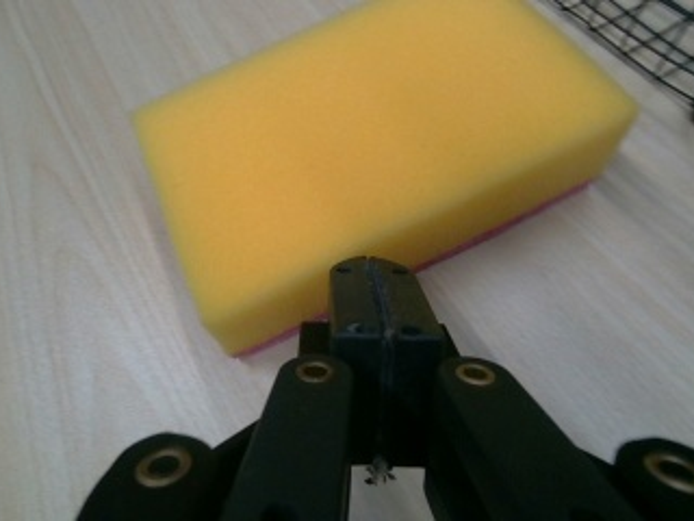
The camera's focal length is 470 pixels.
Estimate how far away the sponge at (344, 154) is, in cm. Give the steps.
Real size ≈ 11.1 cm
Opposite edges: (172, 239), (570, 44)
Size in the image = √((570 − 172)² + (239 − 44)²) = 443 px
Distance = focal length × real size ÷ size in the image = 470 × 11.1 ÷ 443 = 11.8 cm
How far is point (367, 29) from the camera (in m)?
0.13
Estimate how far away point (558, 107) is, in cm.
11.2
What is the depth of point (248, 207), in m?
0.12
